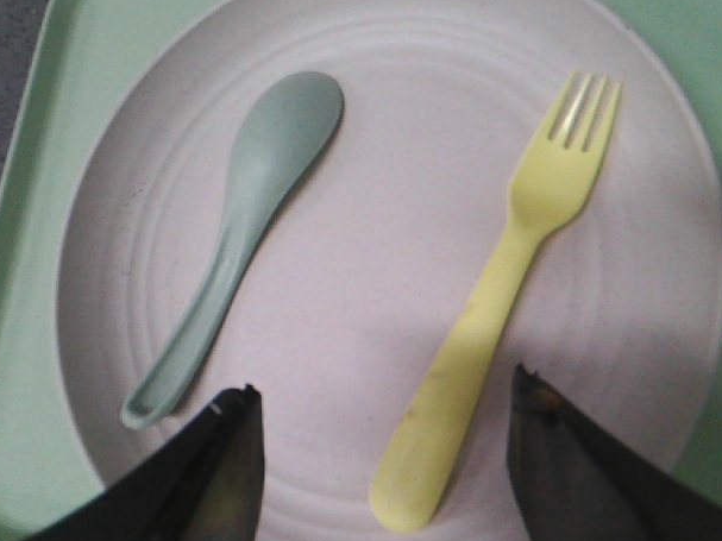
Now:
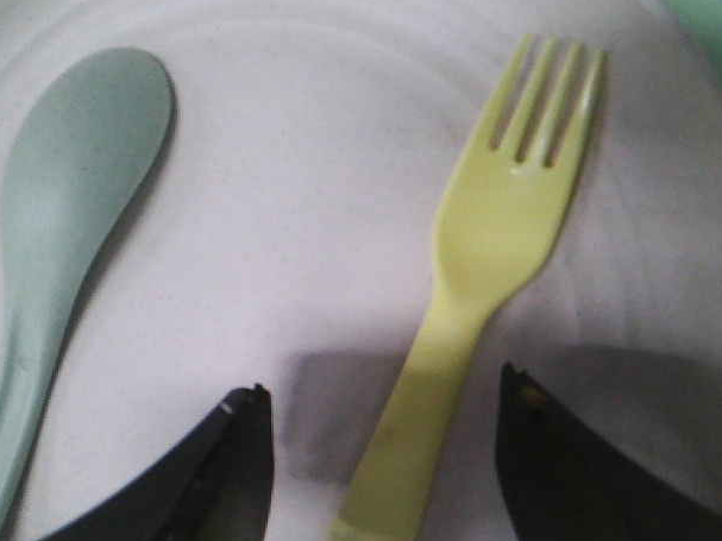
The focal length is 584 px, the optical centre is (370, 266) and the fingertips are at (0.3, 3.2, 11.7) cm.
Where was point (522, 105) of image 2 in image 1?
[570, 113]
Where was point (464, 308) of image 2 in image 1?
[526, 233]
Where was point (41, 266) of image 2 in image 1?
[251, 196]
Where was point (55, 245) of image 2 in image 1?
[262, 183]
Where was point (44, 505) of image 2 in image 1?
[225, 361]
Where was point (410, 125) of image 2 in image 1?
[497, 126]
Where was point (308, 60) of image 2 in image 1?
[432, 84]
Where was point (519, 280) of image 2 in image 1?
[563, 219]
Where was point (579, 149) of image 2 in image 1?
[605, 140]
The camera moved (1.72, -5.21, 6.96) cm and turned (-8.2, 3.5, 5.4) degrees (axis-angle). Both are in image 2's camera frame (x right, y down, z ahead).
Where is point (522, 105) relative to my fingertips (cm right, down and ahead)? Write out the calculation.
In image 1: (570, 113)
Lens distortion: small
With the camera's turn undone = (570, 113) rotated by (8.2, -3.5, -5.4) degrees = (520, 6)
Disparity in y = 6 - 105 = -99 px
Pixels from centre = 6 - 266 = -260 px
Depth = (focal length * move down - pixels from centre * move ahead) / disparity = (584 * (-5.21) - (-260) * 6.96) / (-99) = (-3042.64 - (-1809.6)) / (-99) = -1233.04 / (-99) = 12.5 cm
Right of the camera = (x - centre x) * depth / focal length = (522 - 370) * 12.5 / 584 = 3.3 cm
Down from the camera = (y - centre y) * depth / focal length = (105 - 266) * 12.5 / 584 = -3.4 cm
From the fingertips = (right, down, depth) - fingertips = (3.3, -3.4, 12.5) - (0.3, 3.2, 11.7) = (3.0, -6.6, 0.8) cm
Would closing now pinch that exact spot? no
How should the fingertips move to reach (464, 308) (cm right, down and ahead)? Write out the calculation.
In image 1: (526, 233)
Lens distortion: small
With the camera's turn undone = (526, 233) rotated by (8.2, -3.5, -5.4) degrees = (483, 136)
Disparity in y = 136 - 308 = -172 px
Pixels from centre = 136 - 266 = -130 px
Depth = (focal length * move down - pixels from centre * move ahead) / disparity = (584 * (-5.21) - (-130) * 6.96) / (-172) = (-3042.64 - (-904.8)) / (-172) = -2137.84 / (-172) = 12.4 cm
Right of the camera = (x - centre x) * depth / focal length = (464 - 370) * 12.4 / 584 = 2.0 cm
Down from the camera = (y - centre y) * depth / focal length = (308 - 266) * 12.4 / 584 = 0.9 cm
From the fingertips = (right, down, depth) - fingertips = (2.0, 0.9, 12.4) - (0.3, 3.2, 11.7) = (1.7, -2.3, 0.7) cm
Would closing now pinch that exact spot? no
